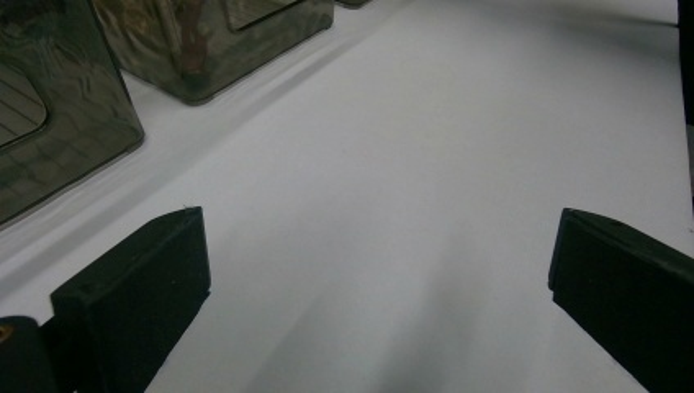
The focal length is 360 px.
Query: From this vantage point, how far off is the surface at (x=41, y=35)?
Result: It's about 12.8 cm away.
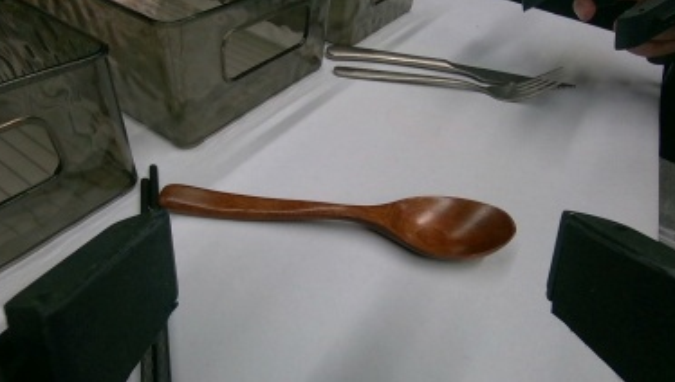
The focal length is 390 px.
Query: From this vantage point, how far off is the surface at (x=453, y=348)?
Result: It's about 17.5 cm away.
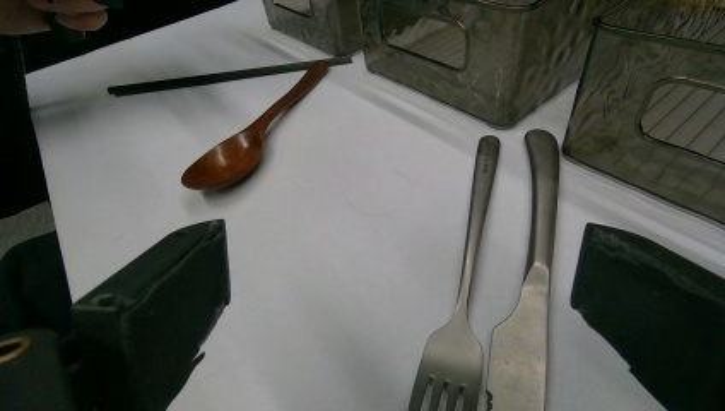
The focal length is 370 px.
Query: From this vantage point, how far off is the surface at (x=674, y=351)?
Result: It's about 6.5 cm away.
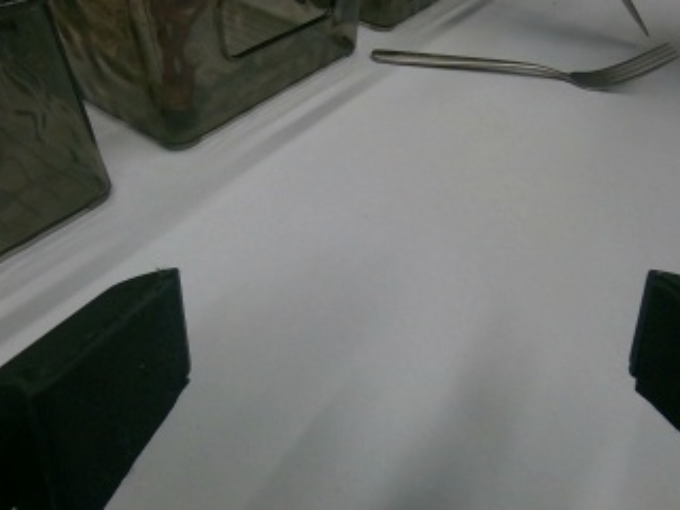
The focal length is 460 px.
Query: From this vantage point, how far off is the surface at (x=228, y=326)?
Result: It's about 15.9 cm away.
